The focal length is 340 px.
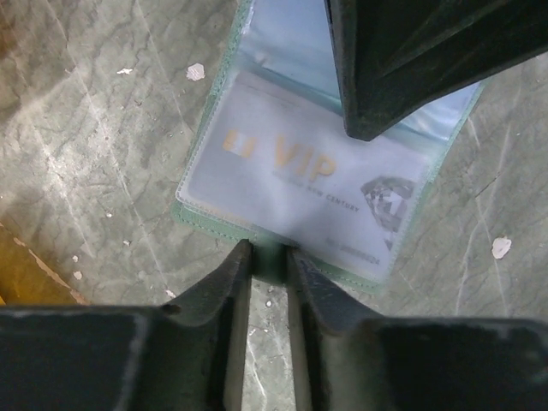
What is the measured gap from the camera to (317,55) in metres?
0.131

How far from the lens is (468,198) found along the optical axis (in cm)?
15.1

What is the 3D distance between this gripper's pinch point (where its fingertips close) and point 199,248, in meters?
0.037

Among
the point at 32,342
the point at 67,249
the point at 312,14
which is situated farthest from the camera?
the point at 67,249

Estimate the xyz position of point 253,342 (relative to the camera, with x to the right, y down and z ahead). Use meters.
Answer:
(-0.010, 0.069, 0.170)

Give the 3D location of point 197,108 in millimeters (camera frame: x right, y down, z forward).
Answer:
(-32, -43, 144)

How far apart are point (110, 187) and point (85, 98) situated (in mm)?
40

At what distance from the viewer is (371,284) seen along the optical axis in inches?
5.66

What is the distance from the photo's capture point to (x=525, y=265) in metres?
0.158

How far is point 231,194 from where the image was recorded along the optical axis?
0.437 feet

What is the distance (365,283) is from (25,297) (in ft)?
0.542

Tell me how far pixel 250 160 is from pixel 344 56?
0.189 ft

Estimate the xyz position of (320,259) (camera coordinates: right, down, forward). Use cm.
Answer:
(2.0, 2.2, 13.9)

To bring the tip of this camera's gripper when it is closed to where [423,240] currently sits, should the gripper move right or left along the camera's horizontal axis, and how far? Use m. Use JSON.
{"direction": "right", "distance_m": 0.069}

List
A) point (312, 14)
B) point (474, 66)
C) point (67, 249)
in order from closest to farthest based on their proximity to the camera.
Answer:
point (474, 66) < point (312, 14) < point (67, 249)

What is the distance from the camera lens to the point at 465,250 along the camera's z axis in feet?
0.515

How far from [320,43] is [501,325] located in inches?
4.84

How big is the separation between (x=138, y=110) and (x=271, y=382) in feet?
0.489

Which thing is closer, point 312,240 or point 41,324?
point 41,324

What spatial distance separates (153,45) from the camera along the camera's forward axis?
0.453 ft

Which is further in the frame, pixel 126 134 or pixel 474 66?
pixel 126 134

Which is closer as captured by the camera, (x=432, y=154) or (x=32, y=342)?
(x=32, y=342)

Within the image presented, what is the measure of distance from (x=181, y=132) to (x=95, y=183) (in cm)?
4.7

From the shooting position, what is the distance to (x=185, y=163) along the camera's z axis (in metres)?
0.149

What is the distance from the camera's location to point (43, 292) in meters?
0.165

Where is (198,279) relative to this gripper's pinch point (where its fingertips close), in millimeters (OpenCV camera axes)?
(-37, 16, 13)

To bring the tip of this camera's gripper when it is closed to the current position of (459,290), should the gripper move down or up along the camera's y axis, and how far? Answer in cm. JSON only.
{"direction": "down", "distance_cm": 2.2}
